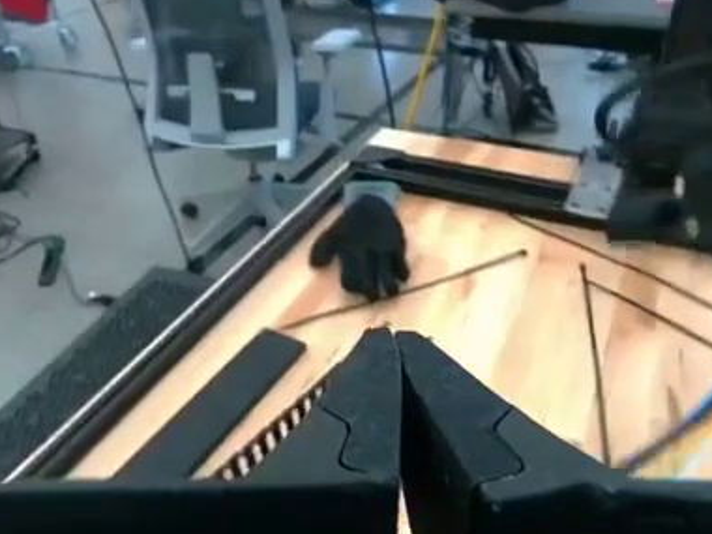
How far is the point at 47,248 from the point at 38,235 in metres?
0.187

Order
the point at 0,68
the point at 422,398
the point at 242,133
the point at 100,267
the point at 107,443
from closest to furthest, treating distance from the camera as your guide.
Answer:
the point at 422,398, the point at 107,443, the point at 242,133, the point at 100,267, the point at 0,68

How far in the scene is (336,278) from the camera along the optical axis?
0.693 m

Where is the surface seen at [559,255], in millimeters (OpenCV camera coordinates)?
(236, -13, 708)

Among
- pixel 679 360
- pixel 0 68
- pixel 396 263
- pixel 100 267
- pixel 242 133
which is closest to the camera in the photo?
pixel 679 360

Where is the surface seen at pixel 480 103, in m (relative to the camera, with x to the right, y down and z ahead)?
(0.671, -0.881, 3.270)

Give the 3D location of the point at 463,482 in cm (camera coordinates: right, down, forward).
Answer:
(1.1, 2.3, 6.5)

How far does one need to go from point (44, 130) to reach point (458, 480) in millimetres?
3905

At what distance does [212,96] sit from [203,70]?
0.273ft

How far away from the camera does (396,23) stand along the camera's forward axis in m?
3.506

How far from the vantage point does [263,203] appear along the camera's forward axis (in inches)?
93.08

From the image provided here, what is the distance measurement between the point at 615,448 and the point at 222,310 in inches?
15.67

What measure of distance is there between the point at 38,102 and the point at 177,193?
1.770m

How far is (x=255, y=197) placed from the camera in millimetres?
2388

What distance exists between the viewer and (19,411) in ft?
2.993

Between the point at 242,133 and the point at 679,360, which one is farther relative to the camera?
the point at 242,133

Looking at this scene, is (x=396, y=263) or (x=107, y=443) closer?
(x=107, y=443)

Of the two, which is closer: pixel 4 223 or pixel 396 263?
pixel 396 263

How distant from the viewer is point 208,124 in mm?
1940

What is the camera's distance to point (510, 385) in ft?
1.814

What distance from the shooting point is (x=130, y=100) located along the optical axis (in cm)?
372.7

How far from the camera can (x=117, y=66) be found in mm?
4247

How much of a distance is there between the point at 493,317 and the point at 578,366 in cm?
9.7
